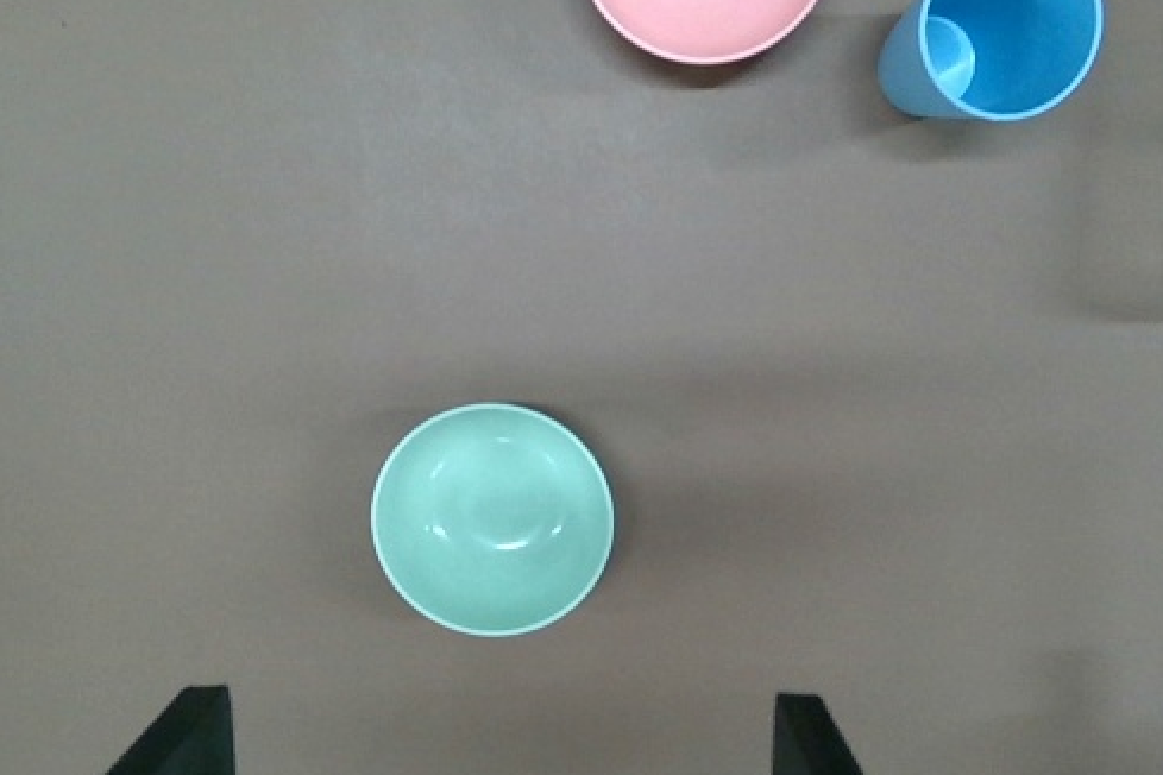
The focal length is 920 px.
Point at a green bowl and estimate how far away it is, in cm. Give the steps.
Location: (488, 505)
Endpoints: (372, 520), (612, 520)
Apparent size = 612 - 372 = 240 px
True size ~ 13.8 cm
Depth = focal length * true size / apparent size = 920 * 13.8 / 240 = 52.9 cm
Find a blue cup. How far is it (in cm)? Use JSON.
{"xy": [997, 41], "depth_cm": 48.9}
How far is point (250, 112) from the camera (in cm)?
52.9
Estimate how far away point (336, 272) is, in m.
0.544
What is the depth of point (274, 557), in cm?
57.2
